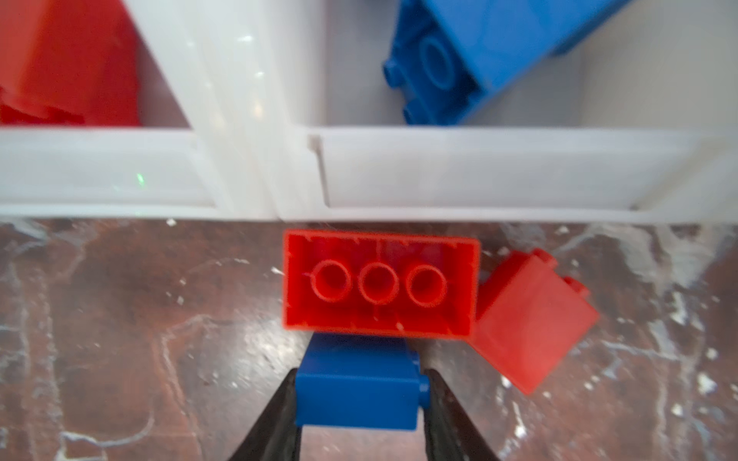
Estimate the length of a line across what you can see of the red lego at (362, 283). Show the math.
Physical span ≈ 6.3 cm
Edge pixels: (285, 279), (476, 289)
Apparent span = √((476 - 285)² + (289 - 279)²) = 191 px
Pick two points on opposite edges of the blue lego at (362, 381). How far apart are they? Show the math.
Physical span ≈ 4.2 cm
Edge pixels: (295, 379), (429, 383)
Apparent span = √((429 - 295)² + (383 - 379)²) = 134 px
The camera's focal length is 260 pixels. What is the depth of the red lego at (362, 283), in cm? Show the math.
Depth = focal length × physical span / apparent span = 260 × 6.3 / 191 = 8.6 cm
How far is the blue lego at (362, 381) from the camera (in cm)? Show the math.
Depth = focal length × physical span / apparent span = 260 × 4.2 / 134 = 8.1 cm
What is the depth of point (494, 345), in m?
0.094
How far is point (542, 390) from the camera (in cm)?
11.0
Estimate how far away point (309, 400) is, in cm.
8.3
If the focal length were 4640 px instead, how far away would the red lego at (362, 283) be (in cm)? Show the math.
Depth = focal length × physical span / apparent span = 4640 × 6.3 / 191 = 153.0 cm
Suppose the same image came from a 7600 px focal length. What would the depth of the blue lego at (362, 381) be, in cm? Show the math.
Depth = focal length × physical span / apparent span = 7600 × 4.2 / 134 = 238.2 cm
